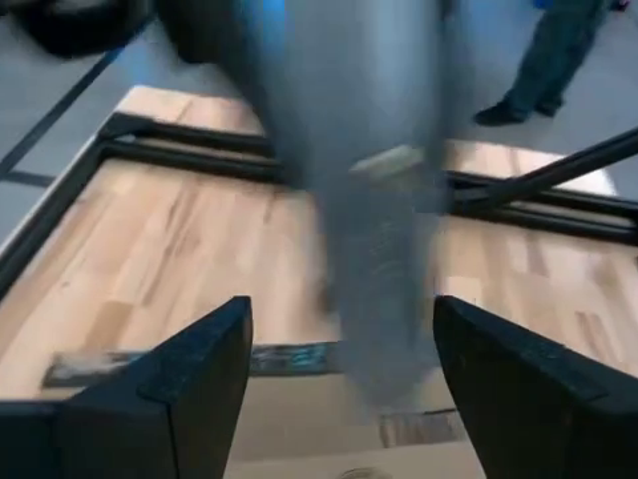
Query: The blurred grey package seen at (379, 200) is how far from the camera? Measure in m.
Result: 0.086 m
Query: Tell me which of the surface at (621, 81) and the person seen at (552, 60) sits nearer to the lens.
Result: the person seen at (552, 60)
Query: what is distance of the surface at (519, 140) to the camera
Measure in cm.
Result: 221.8 cm
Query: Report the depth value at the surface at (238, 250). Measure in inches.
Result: 19.5 in
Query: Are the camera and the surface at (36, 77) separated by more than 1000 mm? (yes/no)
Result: yes
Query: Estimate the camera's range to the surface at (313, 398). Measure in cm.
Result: 39.0 cm
